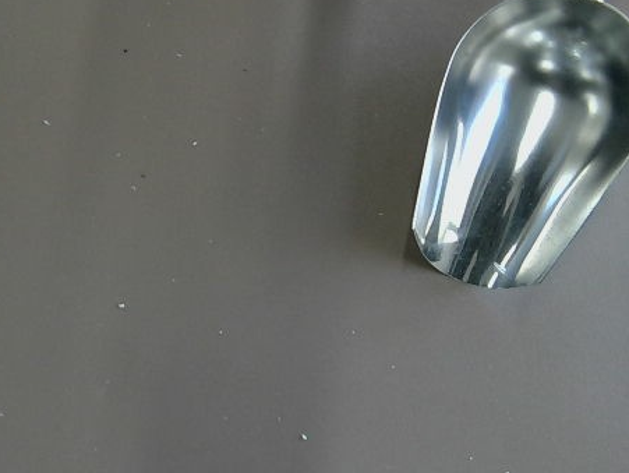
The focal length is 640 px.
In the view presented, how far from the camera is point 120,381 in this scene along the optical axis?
0.34 meters

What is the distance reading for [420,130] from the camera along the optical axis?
348 millimetres

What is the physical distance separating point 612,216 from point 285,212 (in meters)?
0.17

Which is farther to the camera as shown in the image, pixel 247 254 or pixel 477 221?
pixel 247 254

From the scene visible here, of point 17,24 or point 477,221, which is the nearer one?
point 477,221

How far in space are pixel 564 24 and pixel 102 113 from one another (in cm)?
24.6

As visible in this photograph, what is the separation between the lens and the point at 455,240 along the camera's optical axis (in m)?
0.33

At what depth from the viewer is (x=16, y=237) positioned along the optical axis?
35.1 centimetres

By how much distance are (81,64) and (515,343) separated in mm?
281

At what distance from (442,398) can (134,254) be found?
178 mm

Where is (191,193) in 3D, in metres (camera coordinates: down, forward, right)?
(-0.024, 0.350, -0.067)

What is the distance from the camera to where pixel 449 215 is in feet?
1.06

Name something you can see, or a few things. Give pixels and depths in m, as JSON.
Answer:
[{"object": "metal scoop", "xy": [534, 143], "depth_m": 0.320}]

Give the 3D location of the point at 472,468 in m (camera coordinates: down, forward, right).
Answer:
(0.116, 0.331, 0.079)

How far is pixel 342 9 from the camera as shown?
0.36 meters

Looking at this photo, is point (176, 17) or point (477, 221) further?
point (176, 17)

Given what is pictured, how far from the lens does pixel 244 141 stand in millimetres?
351

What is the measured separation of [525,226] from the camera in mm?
317
